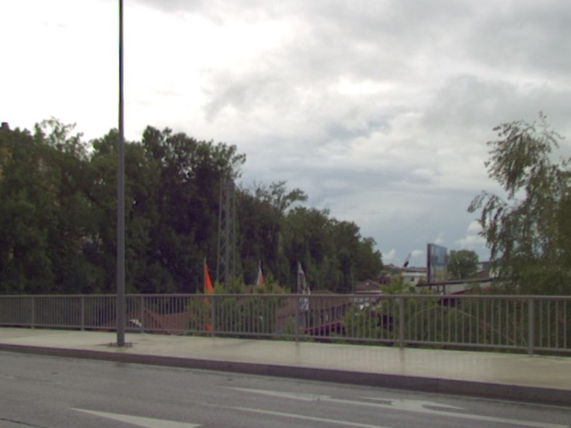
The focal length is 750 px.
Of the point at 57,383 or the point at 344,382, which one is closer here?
the point at 344,382

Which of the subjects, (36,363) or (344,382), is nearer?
(344,382)

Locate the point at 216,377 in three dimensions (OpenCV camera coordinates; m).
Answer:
(-1.22, 2.81, 12.93)

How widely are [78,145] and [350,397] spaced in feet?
180

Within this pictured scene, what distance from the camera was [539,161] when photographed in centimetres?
2002

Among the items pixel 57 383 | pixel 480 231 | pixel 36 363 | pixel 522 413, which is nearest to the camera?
pixel 522 413

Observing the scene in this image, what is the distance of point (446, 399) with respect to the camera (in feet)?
33.5

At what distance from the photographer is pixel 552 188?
61.5ft

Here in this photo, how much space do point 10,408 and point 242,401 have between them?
11.5 feet

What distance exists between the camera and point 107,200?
205 feet

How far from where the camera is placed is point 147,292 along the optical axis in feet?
229

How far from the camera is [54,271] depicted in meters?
54.7

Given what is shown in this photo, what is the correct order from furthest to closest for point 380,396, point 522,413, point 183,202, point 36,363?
point 183,202, point 36,363, point 380,396, point 522,413

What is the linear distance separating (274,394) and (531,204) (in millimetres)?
9913

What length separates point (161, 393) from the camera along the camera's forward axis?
1223 centimetres

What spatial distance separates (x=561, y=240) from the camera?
19421mm

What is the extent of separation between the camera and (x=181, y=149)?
74068 mm

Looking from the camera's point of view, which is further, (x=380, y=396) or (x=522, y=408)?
(x=380, y=396)

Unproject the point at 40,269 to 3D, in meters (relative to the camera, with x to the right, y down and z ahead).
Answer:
(-17.07, 3.76, 50.68)

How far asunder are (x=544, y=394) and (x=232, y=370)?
19.3 feet

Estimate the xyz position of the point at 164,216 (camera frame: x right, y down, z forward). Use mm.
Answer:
(-12148, 215, 74089)

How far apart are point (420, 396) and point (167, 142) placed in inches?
2586

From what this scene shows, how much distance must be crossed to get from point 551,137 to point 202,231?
59464 millimetres
